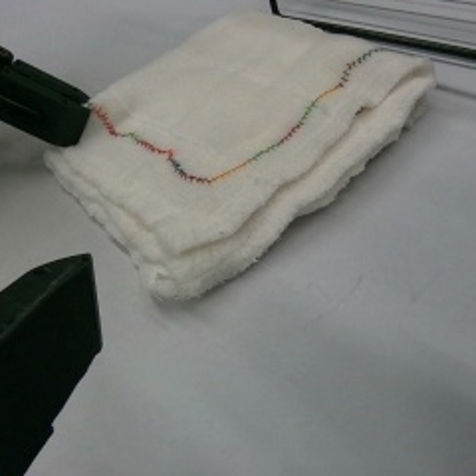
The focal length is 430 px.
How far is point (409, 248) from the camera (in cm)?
15.1
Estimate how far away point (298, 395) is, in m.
0.129
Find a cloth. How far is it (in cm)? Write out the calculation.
Position in the image: (235, 133)
Endpoints: (109, 231), (353, 38)
Span in pixels = √((353 − 109)² + (231 − 38)²) = 311 px
True span ≈ 14.3 cm
Distance from the camera = focal length × true span / span in pixels = 430 × 14.3 / 311 = 19.8 cm
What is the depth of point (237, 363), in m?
0.139
